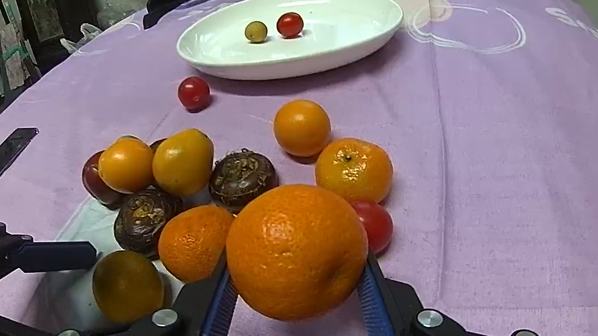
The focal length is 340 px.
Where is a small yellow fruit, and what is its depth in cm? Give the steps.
Pixel: (186, 155)
Endpoints: (183, 131), (183, 196)
Span in the image = 196 - 131 = 65 px
Physical span ≈ 3.8 cm
Depth = focal length * physical span / span in the image = 340 * 3.8 / 65 = 19.9 cm
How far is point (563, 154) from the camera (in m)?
0.18
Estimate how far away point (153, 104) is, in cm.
31.6
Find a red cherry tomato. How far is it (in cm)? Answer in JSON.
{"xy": [195, 96], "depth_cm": 28.0}
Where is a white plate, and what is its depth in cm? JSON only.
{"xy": [346, 25], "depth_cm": 37.5}
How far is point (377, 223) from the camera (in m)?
0.15
